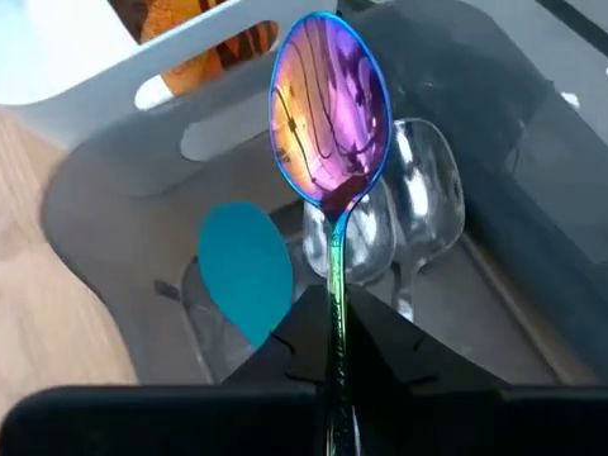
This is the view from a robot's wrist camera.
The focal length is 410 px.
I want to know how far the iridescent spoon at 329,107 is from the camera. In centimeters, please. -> 11.2 cm.
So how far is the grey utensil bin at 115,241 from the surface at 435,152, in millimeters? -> 148 mm.
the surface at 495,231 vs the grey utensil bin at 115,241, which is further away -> The grey utensil bin at 115,241.
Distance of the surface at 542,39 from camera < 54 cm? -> Yes.
